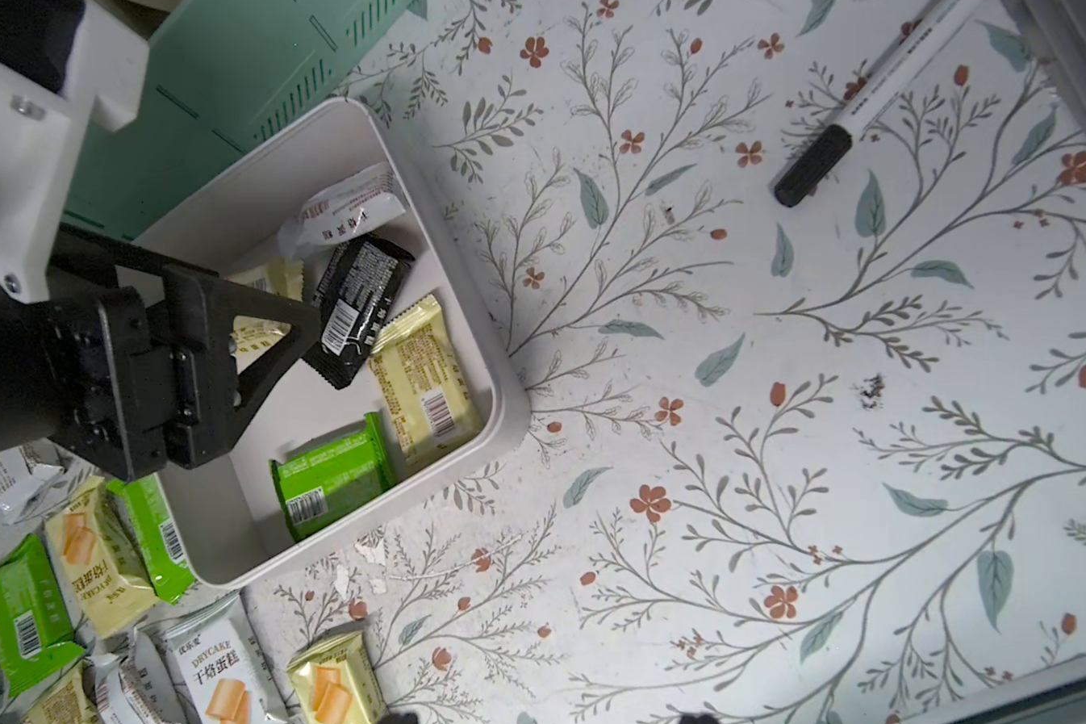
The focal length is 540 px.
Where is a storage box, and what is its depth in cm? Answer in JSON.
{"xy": [468, 302], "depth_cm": 28.9}
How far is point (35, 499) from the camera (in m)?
0.378
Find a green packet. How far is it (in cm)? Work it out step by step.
Location: (329, 474)
Endpoints: (281, 503), (386, 451)
Span in pixels = sqrt((386 - 281)^2 + (503 - 451)^2) = 117 px
Actual span: about 7.0 cm
Depth = focal length * actual span / span in pixels = 540 * 7.0 / 117 = 32.3 cm
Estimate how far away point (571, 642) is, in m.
0.294
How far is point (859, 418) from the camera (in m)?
0.270
